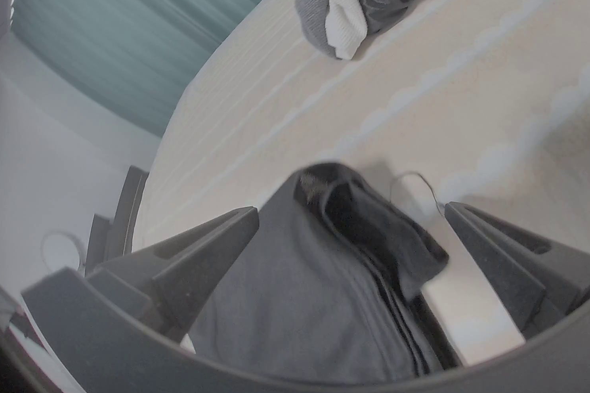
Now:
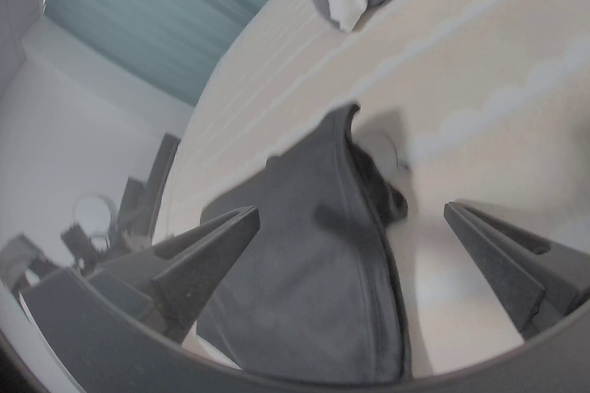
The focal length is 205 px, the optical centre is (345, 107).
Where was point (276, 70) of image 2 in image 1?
[259, 101]
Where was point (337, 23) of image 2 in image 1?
[333, 50]
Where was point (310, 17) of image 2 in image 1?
[294, 43]
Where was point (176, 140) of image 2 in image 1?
[143, 174]
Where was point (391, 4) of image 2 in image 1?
[391, 32]
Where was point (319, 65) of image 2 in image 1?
[315, 97]
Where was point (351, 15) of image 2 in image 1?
[350, 42]
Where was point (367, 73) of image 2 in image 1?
[378, 107]
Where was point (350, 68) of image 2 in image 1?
[355, 101]
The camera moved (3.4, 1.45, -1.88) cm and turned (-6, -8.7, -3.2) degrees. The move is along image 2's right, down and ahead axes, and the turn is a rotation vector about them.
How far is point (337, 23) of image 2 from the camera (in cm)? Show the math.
Same point in image 1: (333, 50)
Lens distortion: small
With the camera's turn undone = (333, 50) rotated by (6, 8.7, 3.2) degrees = (368, 26)
Disparity in x = 368 − 337 = 31 px
Pixels from centre = 368 − 345 = 23 px
Depth = (focal length × move right − pixels from centre × move ahead) ÷ disparity = (205 × 3.4 − 23 × (-1.88)) ÷ 31 = (697 − (-43.24)) ÷ 31 = 740.24 ÷ 31 = 23.9 cm
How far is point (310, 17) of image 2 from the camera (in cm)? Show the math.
Same point in image 1: (294, 43)
Lens distortion: small
With the camera's turn undone = (294, 43) rotated by (6, 8.7, 3.2) degrees = (329, 19)
Disparity in x = 329 − 310 = 19 px
Pixels from centre = 329 − 345 = -16 px
Depth = (focal length × move right − pixels from centre × move ahead) ÷ disparity = (205 × 3.4 − (-16) × (-1.88)) ÷ 19 = (697 − 30.08) ÷ 19 = 666.92 ÷ 19 = 35.1 cm
